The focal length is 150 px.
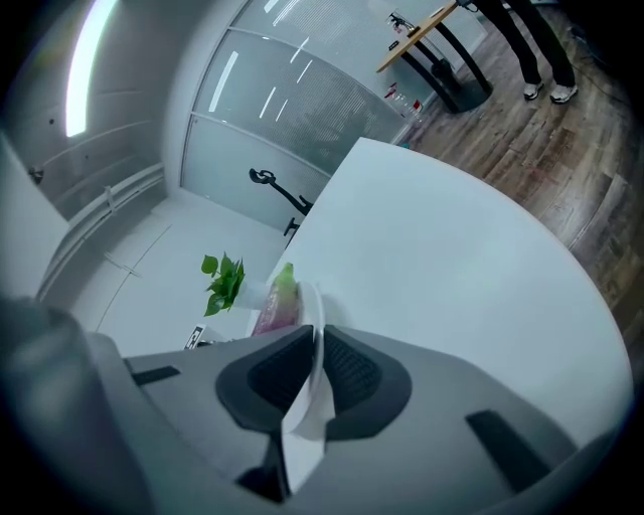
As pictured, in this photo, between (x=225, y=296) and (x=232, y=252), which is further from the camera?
(x=232, y=252)

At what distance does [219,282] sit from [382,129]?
1.976 m

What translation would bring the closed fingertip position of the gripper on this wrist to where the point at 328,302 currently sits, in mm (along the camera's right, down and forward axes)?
(15, -2, 47)

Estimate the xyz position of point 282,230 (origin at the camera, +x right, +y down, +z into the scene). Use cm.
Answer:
(-61.0, -35.7, 231.6)

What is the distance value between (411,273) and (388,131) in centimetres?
197.8

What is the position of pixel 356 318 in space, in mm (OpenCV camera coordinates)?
(27, 49, 109)

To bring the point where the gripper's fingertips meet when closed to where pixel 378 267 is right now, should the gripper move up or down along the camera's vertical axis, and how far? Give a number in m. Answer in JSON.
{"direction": "up", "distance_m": 0.043}

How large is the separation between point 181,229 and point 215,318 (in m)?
1.245

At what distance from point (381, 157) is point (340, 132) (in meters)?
1.704

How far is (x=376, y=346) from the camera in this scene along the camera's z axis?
0.237 feet

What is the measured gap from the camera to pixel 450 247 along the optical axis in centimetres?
6.6

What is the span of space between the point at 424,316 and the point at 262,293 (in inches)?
16.92

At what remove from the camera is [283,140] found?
4.692 feet

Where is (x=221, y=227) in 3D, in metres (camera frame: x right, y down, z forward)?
(-1.377, -0.358, 1.872)

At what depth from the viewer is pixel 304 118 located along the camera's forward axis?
126.8 centimetres

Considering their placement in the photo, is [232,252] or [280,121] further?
[232,252]

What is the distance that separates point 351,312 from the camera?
0.117 metres

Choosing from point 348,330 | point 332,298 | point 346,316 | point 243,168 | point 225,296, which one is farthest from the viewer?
point 243,168

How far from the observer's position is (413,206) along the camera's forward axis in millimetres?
100

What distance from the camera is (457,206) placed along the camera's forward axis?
0.223 ft

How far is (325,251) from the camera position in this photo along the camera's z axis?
212mm

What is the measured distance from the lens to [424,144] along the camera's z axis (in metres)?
0.960

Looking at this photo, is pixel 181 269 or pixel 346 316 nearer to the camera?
pixel 346 316

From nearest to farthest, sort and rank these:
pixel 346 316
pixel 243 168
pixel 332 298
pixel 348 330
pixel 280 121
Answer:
1. pixel 348 330
2. pixel 346 316
3. pixel 332 298
4. pixel 280 121
5. pixel 243 168

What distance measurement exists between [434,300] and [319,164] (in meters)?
1.914

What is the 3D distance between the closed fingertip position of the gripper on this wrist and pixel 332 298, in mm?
48

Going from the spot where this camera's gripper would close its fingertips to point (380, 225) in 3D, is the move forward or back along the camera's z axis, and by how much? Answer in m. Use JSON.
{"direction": "forward", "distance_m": 0.020}
